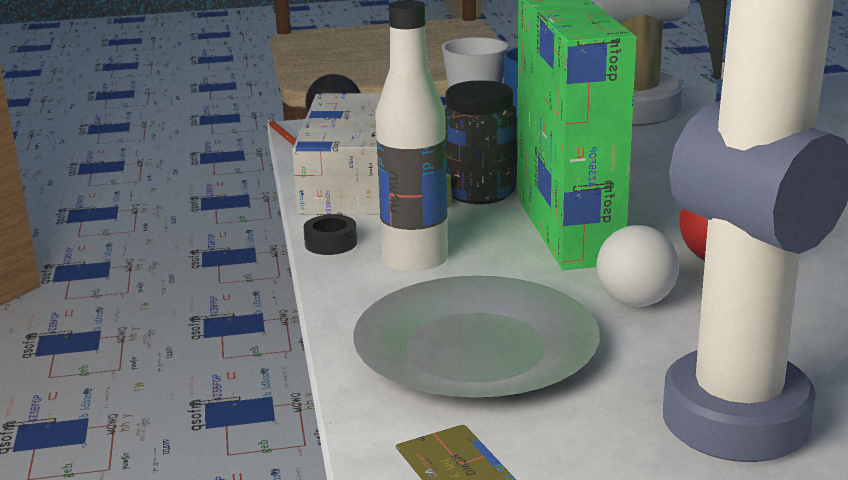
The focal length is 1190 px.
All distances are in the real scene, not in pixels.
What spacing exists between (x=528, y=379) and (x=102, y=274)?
5.760 ft

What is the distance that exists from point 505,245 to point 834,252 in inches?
11.57

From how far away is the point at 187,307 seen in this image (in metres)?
2.314

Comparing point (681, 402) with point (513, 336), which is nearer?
point (681, 402)

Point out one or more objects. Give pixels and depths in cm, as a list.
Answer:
- ball (637,265): 94.4 cm
- box (338,156): 114.4 cm

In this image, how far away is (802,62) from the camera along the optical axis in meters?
0.691

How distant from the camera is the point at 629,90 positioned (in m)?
0.986

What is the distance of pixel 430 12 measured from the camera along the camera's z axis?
434.9 cm

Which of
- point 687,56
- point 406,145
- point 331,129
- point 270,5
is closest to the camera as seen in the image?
point 406,145

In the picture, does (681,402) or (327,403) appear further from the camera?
(327,403)

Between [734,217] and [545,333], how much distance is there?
24.4 cm

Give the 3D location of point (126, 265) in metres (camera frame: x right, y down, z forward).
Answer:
(-0.622, 0.053, 2.492)

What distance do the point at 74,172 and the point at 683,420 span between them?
8.026 feet

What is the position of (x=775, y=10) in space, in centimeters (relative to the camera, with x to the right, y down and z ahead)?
(20.1, -13.1, 68.0)

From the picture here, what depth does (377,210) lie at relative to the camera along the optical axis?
3.826 ft

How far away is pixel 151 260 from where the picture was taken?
2510 mm

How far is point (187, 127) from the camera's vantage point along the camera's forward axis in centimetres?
327.1

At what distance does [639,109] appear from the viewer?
1368 millimetres
